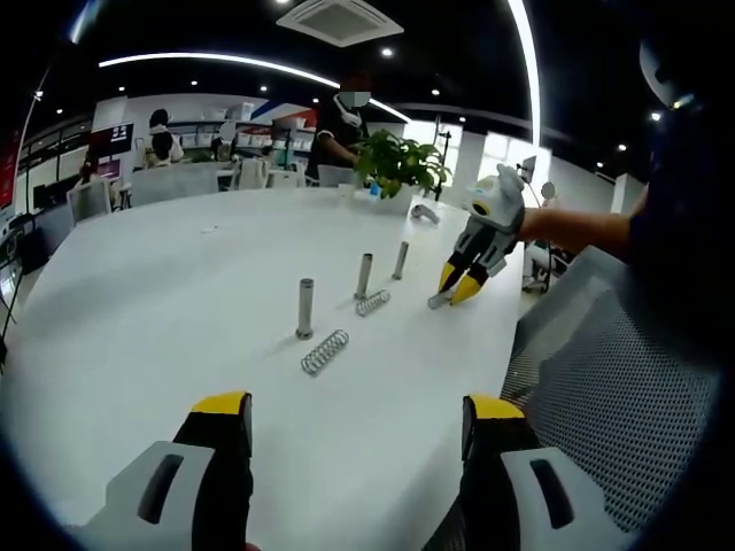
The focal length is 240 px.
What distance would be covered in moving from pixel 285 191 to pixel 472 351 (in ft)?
3.690

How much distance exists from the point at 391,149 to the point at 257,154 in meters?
4.697

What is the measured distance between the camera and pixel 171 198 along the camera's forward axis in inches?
31.84

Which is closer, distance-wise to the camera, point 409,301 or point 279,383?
point 279,383

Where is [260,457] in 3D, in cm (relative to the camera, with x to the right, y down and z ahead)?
(-6.3, 10.5, 11.1)

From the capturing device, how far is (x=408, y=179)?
81.8 cm

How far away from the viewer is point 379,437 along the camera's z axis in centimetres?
14.1

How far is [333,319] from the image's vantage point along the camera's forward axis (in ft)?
0.829

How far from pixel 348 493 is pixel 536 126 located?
519.8 centimetres

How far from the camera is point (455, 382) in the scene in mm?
196

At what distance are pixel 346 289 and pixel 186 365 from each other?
21.2 centimetres

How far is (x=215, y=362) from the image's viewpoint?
0.168 m

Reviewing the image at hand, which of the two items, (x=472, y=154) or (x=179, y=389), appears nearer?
(x=179, y=389)

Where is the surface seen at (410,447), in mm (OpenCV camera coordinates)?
(32, 110, 137)

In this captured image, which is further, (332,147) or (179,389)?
(332,147)

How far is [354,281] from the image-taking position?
337mm

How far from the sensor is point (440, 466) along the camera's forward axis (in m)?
0.123
